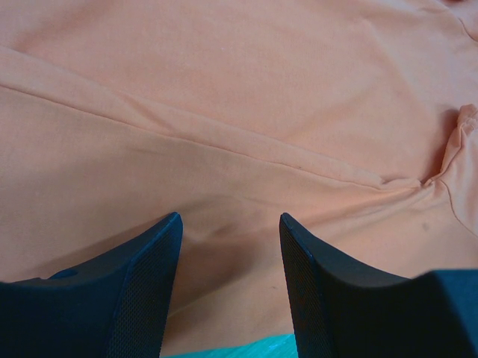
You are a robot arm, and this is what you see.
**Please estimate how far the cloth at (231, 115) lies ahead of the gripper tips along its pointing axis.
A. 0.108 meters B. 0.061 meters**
B

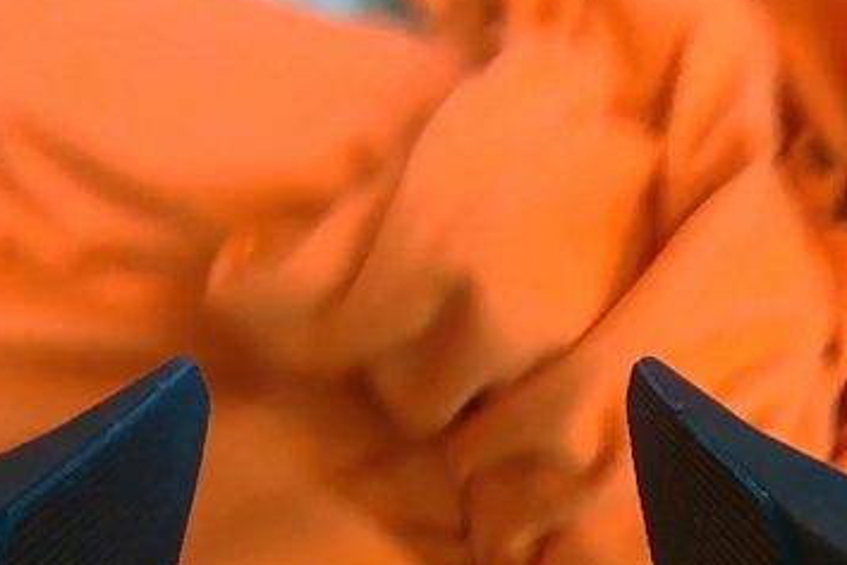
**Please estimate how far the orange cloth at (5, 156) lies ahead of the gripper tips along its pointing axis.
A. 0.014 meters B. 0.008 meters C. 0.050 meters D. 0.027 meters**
C

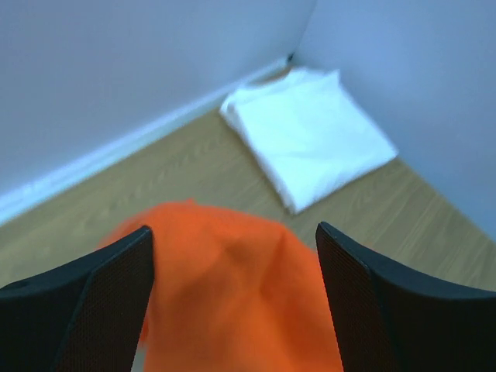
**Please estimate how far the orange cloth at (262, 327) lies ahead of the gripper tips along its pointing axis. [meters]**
0.019 meters

